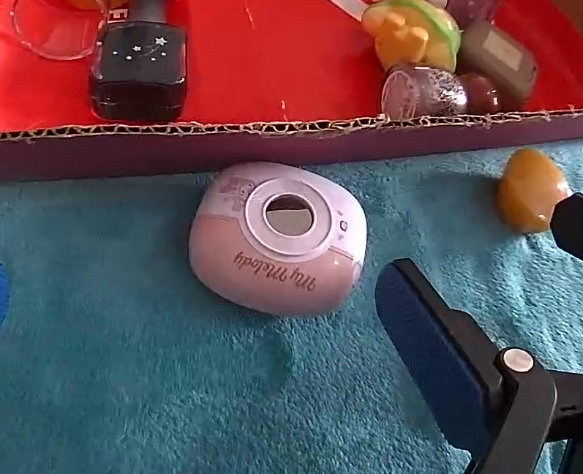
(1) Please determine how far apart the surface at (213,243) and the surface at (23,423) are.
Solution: 0.075 m
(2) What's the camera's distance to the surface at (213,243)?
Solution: Maybe 0.124 m.
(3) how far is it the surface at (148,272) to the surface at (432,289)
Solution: 0.081 m or so.
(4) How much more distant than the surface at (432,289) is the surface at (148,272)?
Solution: Close to 0.029 m.
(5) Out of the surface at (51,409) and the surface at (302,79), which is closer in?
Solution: That's the surface at (51,409).
